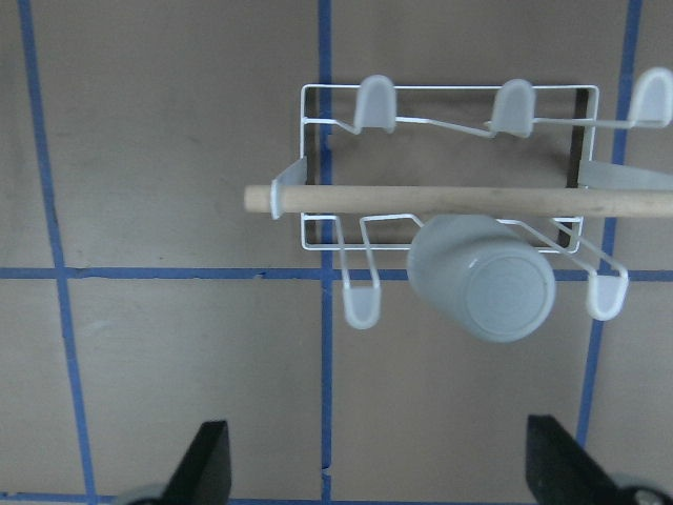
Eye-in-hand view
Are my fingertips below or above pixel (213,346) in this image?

below

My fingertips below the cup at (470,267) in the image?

yes

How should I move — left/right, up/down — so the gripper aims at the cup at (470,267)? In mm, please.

58 to the right; 38 up

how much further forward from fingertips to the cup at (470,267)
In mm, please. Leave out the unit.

107

